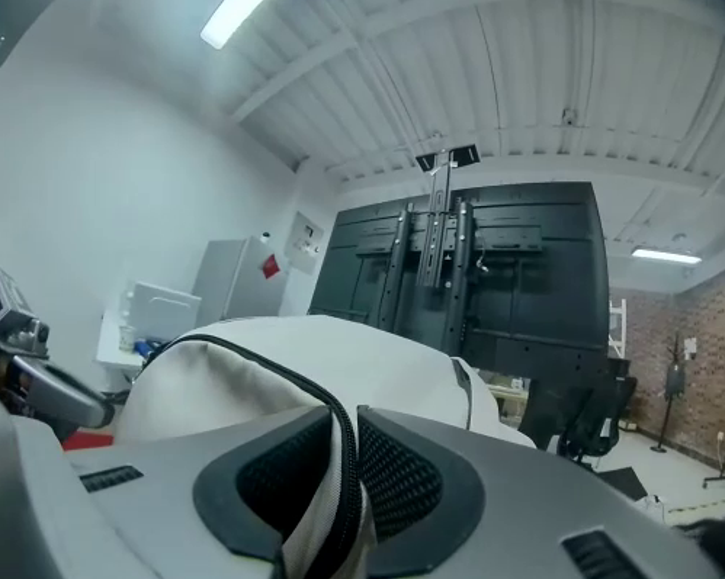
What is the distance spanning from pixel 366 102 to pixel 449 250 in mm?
2025

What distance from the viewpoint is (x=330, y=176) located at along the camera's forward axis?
2917mm

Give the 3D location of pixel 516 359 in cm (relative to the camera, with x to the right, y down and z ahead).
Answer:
(44.9, 19.8, 55.5)

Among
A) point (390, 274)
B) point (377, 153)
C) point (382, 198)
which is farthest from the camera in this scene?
point (382, 198)

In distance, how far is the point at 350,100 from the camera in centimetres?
178.1

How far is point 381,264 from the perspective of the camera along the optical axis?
964 millimetres

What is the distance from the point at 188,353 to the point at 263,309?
172.9 cm

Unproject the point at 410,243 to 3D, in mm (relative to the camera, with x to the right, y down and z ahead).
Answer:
(179, -173, 806)

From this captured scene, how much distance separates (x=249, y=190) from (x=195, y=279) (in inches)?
43.32

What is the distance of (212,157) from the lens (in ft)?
5.631

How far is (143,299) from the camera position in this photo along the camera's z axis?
0.678 meters

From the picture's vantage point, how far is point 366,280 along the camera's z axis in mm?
985

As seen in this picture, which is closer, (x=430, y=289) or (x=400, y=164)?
(x=430, y=289)

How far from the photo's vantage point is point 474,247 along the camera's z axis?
65.7 centimetres

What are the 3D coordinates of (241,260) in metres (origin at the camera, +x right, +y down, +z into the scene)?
(-0.898, -0.223, 1.497)

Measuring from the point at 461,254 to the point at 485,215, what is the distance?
282 mm

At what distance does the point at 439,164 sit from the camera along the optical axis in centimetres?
83.8

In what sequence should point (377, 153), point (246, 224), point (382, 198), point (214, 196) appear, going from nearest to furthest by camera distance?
point (214, 196) < point (246, 224) < point (377, 153) < point (382, 198)

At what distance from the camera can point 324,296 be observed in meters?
1.119

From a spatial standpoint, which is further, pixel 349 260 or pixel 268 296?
pixel 268 296

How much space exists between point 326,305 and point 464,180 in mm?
2218

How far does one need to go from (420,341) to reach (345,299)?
0.429 metres

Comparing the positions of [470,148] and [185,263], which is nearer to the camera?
[470,148]
